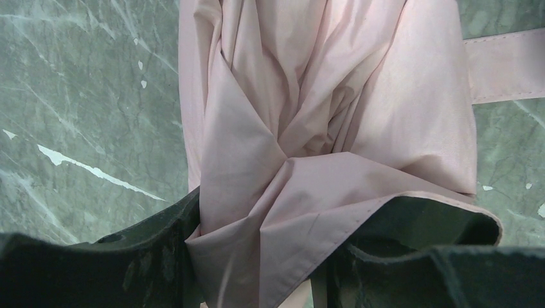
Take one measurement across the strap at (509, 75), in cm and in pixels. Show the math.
Real size ≈ 3.0 cm
Endpoints: (504, 34), (513, 99)
Apparent size = √((513 − 504)² + (99 − 34)²) = 66 px
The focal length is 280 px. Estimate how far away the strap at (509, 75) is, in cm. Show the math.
Depth = focal length × real size / apparent size = 280 × 3.0 / 66 = 12.7 cm
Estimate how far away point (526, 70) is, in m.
0.126
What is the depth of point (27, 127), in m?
0.192
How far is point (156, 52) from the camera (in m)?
0.160
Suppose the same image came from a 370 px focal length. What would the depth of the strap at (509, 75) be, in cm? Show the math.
Depth = focal length × real size / apparent size = 370 × 3.0 / 66 = 16.8 cm
